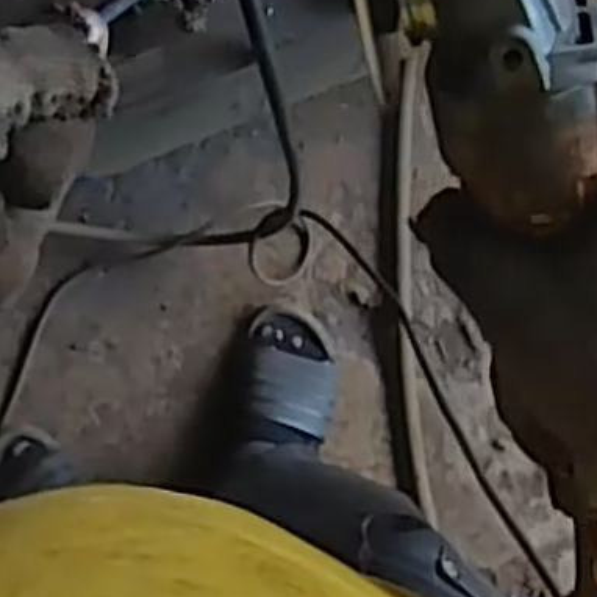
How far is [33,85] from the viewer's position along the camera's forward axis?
28.7cm

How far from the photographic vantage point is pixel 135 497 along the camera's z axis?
33.2 centimetres

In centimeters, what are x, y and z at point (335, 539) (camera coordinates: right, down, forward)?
(1.5, 10.0, 47.2)

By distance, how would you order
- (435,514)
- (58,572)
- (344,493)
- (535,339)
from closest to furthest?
(58,572) → (535,339) → (344,493) → (435,514)

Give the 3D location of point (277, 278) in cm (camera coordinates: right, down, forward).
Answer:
(-2.4, -2.3, 124.2)

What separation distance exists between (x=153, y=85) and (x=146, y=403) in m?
0.574

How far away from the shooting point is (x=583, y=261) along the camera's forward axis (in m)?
0.371

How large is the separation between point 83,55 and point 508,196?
0.532 ft

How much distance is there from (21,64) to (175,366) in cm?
97.4

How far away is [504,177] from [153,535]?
0.550 feet

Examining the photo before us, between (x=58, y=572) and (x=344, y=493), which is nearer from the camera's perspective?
(x=58, y=572)

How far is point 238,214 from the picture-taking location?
122.8 centimetres

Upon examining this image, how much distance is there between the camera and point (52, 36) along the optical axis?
11.73 inches

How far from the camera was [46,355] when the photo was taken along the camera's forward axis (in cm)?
123.5

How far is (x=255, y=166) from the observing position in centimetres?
122.5

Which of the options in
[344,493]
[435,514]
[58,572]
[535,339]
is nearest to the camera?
[58,572]

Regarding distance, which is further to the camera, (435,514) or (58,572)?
(435,514)

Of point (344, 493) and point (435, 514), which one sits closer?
point (344, 493)

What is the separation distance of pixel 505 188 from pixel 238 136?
2.866 ft

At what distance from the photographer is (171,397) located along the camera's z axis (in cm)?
125.0

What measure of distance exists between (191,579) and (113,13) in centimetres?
15.9

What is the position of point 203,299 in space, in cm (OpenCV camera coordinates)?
(-10.5, 0.0, 123.9)

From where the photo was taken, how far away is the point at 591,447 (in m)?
0.374
